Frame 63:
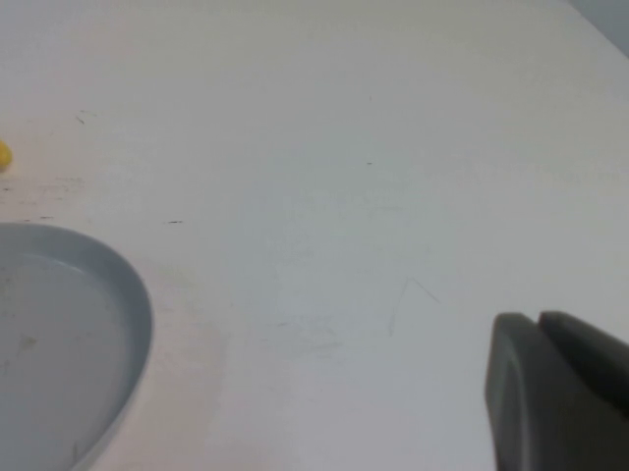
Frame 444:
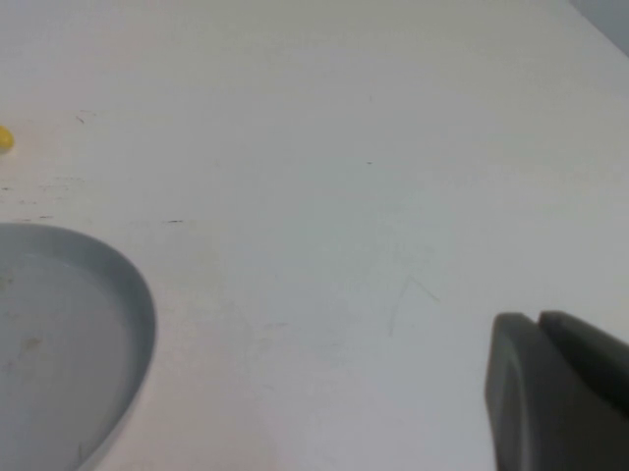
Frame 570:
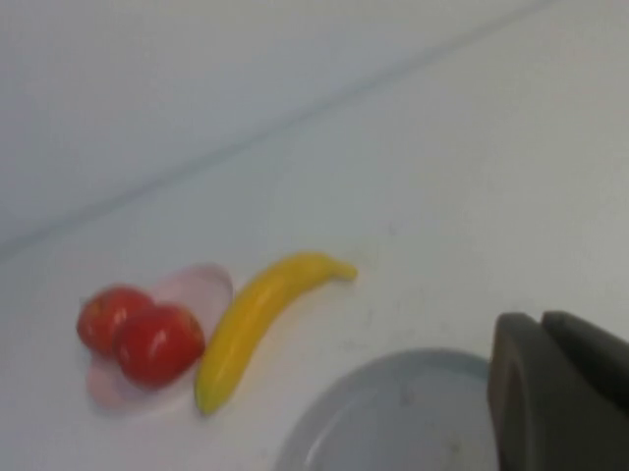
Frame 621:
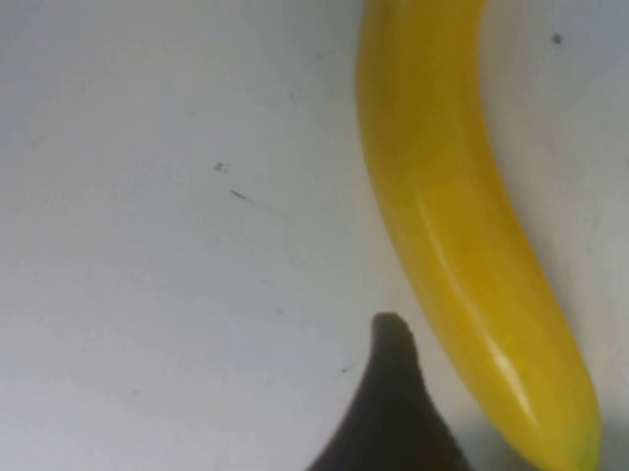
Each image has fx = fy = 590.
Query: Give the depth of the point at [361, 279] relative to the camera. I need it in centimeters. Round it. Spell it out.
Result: twenty-two centimetres
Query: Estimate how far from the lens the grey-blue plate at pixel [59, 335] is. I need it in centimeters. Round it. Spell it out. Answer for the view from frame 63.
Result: thirty centimetres
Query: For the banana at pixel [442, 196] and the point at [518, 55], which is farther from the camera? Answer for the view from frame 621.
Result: the point at [518, 55]
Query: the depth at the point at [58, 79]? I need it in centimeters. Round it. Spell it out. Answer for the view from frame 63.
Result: fifty-one centimetres
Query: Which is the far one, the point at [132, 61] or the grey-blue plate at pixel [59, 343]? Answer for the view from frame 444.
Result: the point at [132, 61]
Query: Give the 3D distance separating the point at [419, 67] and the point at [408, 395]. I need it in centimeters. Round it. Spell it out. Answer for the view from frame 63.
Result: thirty-seven centimetres
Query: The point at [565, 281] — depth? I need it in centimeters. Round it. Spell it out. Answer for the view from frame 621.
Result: twenty-two centimetres
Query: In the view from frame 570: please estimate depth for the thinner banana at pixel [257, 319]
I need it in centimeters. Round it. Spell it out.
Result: fifty-three centimetres
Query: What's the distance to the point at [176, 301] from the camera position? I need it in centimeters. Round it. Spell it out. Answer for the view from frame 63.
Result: thirty-two centimetres
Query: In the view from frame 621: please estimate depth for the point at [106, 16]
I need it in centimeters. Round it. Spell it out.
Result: twenty-two centimetres
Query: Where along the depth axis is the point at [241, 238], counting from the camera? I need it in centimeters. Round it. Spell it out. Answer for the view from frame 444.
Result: thirty-six centimetres
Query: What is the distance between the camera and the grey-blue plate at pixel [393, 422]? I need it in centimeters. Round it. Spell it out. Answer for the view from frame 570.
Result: forty-two centimetres
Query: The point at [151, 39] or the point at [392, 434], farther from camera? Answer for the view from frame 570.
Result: the point at [151, 39]
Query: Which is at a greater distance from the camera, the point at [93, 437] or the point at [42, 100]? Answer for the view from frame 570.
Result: the point at [42, 100]
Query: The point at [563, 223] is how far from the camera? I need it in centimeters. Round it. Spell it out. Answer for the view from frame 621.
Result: twenty-two centimetres
